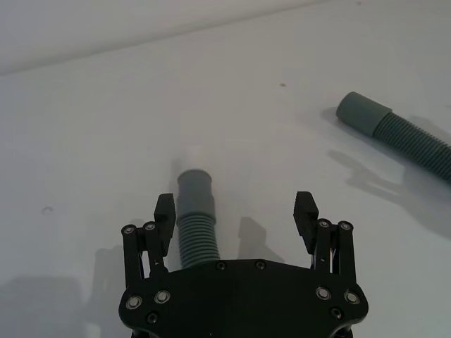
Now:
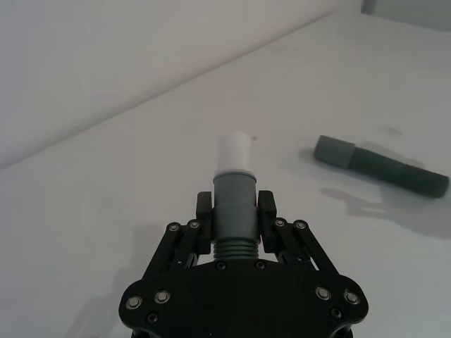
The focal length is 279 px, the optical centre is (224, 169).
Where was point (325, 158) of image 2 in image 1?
[347, 118]
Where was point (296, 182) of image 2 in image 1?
[296, 135]
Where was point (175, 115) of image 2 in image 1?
[199, 46]
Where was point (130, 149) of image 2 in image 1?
[138, 67]
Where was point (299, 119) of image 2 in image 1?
[341, 76]
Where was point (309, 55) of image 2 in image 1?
[396, 13]
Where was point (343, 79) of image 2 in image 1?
[429, 44]
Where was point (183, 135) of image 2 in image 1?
[197, 65]
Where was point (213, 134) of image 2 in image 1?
[228, 70]
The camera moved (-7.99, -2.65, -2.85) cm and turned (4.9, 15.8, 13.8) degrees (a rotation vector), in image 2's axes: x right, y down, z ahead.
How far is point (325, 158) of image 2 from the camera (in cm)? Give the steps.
Match in image 1: (347, 118)
Lens distortion: small
Without the rotation = (347, 118) rotated by (-4.9, -15.8, -13.8) degrees = (251, 128)
Parallax in x = 251 - 325 = -74 px
Pixels from centre = 251 - 224 = 27 px
Depth = (focal length × move right - pixels from centre × move ahead) / parallax = (279 × (-7.99) - 27 × (-2.85)) / (-74) = (-2229.21 - (-76.95)) / (-74) = -2152.26 / (-74) = 29.1 cm
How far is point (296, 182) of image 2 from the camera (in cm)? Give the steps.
Match in image 1: (296, 135)
Lens distortion: small
Without the rotation = (296, 135) rotated by (-4.9, -15.8, -13.8) degrees = (211, 153)
Parallax in x = 211 - 296 = -85 px
Pixels from centre = 211 - 224 = -13 px
Depth = (focal length × move right - pixels from centre × move ahead) / parallax = (279 × (-7.99) - (-13) × (-2.85)) / (-85) = (-2229.21 - 37.05) / (-85) = -2266.26 / (-85) = 26.7 cm
